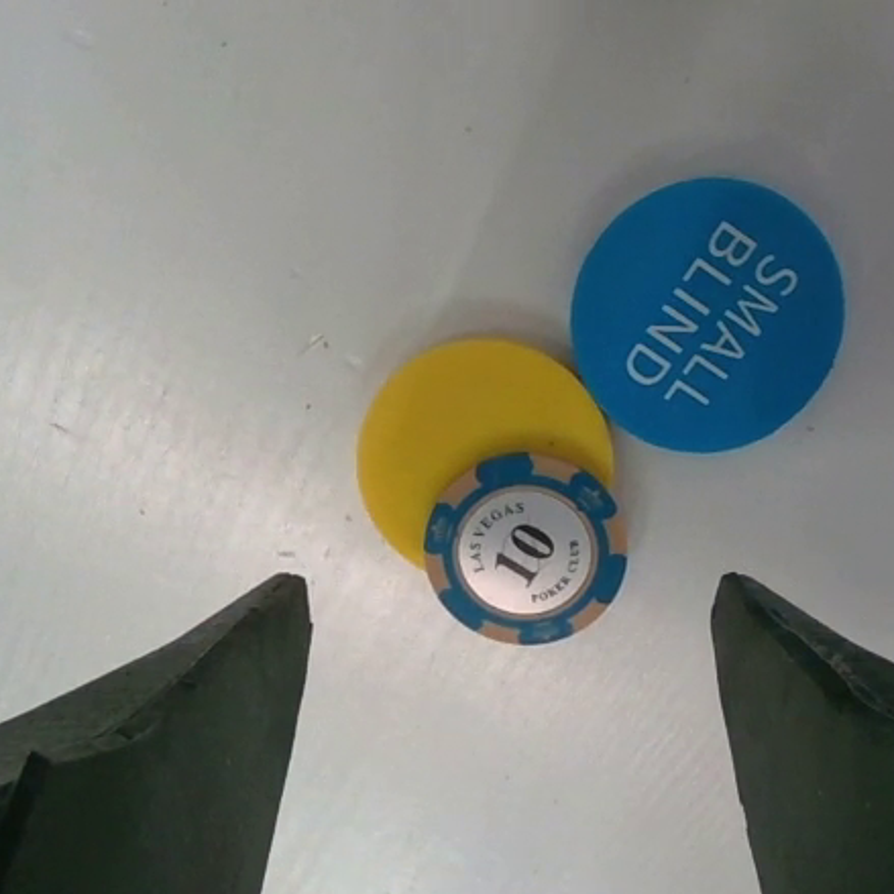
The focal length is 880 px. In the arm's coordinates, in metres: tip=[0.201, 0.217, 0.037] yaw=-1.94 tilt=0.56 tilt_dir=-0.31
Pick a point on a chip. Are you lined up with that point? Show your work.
Chip: at (528, 530)
Going straight down, the gripper lands at: (515, 539)
Offset right in the image ≈ 0.002 m
Offset up in the image ≈ 0.002 m
Image right, in the arm's axes = (cos(yaw), sin(yaw)) = (cos(-1.94), sin(-1.94)) = (-0.361, -0.933)
Image up, in the arm's axes = (-sin(yaw), cos(yaw)) = (0.933, -0.361)
Move = offset right · image right + offset up · image up = 0.002 · (-0.361, -0.933) + 0.002 · (0.933, -0.361) = (0.001, -0.003) m
New position = tip + move = (0.201, 0.217) + (0.001, -0.003) = (0.202, 0.214) m
Distance to move = √(0.001² + (-0.003)²) = 0.003 m
Lined up (within 0.02 m)? 0.003 < 0.02, so yes
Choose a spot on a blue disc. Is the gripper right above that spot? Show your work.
Blue disc: at (707, 294)
Going straight down, the gripper lands at: (515, 539)
Offset right in the image ≈ 0.035 m
Offset up in the image ≈ 0.047 m
Image right, in the arm's axes = (cos(yaw), sin(yaw)) = (cos(-1.94), sin(-1.94)) = (-0.361, -0.933)
Image up, in the arm's axes = (-sin(yaw), cos(yaw)) = (0.933, -0.361)
Move = offset right · image right + offset up · image up = 0.035 · (-0.361, -0.933) + 0.047 · (0.933, -0.361) = (0.031, -0.050) m
New position = tip + move = (0.201, 0.217) + (0.031, -0.050) = (0.232, 0.167) m
Distance to move = √(0.031² + (-0.050)²) = 0.059 m
Lined up (within 0.02 m)? 0.059 ≥ 0.02, so no
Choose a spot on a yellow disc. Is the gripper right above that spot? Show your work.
Yellow disc: at (479, 402)
Going straight down, the gripper lands at: (515, 539)
Offset right in the image ≈ -0.007 m
Offset up in the image ≈ 0.026 m
Image right, in the arm's axes = (cos(yaw), sin(yaw)) = (cos(-1.94), sin(-1.94)) = (-0.361, -0.933)
Image up, in the arm's axes = (-sin(yaw), cos(yaw)) = (0.933, -0.361)
Move = offset right · image right + offset up · image up = -0.007 · (-0.361, -0.933) + 0.026 · (0.933, -0.361) = (0.027, -0.003) m
New position = tip + move = (0.201, 0.217) + (0.027, -0.003) = (0.228, 0.214) m
Distance to move = √(0.027² + (-0.003)²) = 0.027 m
Lined up (within 0.02 m)? 0.027 ≥ 0.02, so no
